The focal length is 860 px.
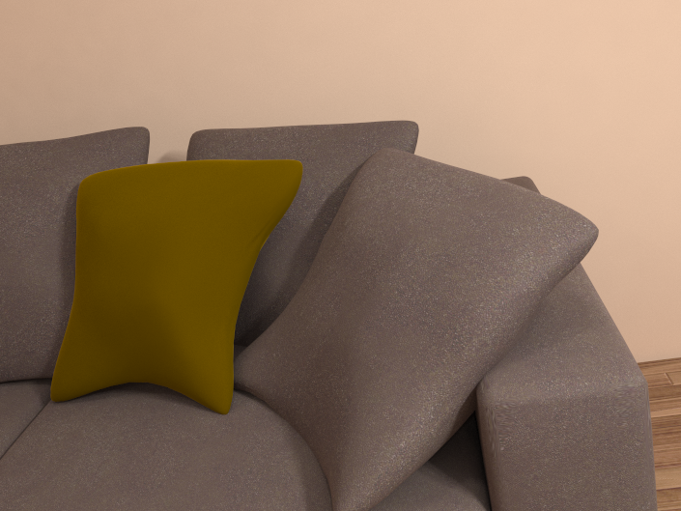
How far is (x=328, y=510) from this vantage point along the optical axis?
1453 millimetres

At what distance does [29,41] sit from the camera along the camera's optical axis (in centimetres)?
262

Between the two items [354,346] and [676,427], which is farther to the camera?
[676,427]

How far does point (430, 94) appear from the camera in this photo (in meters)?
2.59

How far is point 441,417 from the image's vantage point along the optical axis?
137 centimetres

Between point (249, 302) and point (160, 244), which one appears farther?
point (249, 302)

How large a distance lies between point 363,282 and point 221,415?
46 centimetres

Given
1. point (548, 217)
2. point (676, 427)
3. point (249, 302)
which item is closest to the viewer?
point (548, 217)

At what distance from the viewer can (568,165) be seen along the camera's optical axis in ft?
8.65

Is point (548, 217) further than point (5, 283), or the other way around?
point (5, 283)

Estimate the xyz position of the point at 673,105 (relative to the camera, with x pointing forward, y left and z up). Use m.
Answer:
(2.56, -1.00, 0.45)

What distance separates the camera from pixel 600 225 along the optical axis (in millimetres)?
2695

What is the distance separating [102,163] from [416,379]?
1.20m

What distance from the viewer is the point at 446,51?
8.36 feet

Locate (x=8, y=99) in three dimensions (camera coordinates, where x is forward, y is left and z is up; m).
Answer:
(2.69, 1.04, 0.49)

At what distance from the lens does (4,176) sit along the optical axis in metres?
2.20

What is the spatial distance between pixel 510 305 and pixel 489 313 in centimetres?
4

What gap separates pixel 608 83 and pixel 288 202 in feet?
4.03

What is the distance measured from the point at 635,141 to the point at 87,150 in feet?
5.24

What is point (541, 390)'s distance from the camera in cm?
131

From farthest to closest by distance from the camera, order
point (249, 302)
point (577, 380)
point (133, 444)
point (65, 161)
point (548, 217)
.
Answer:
point (65, 161) > point (249, 302) > point (133, 444) > point (548, 217) > point (577, 380)

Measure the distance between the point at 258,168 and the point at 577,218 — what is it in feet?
2.40

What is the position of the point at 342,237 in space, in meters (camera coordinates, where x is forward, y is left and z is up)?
(1.70, 0.00, 0.04)
